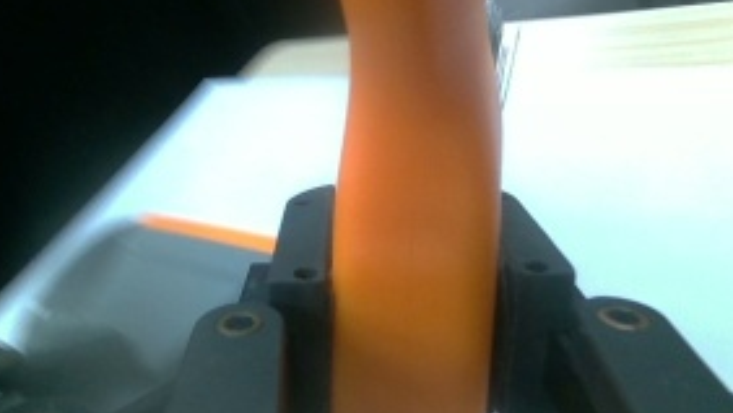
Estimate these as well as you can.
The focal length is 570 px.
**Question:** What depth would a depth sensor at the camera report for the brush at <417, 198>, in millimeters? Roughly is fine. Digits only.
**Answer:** 76

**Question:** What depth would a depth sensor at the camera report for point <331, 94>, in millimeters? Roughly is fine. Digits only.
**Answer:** 483

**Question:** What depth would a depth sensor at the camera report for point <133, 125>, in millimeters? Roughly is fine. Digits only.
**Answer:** 1304

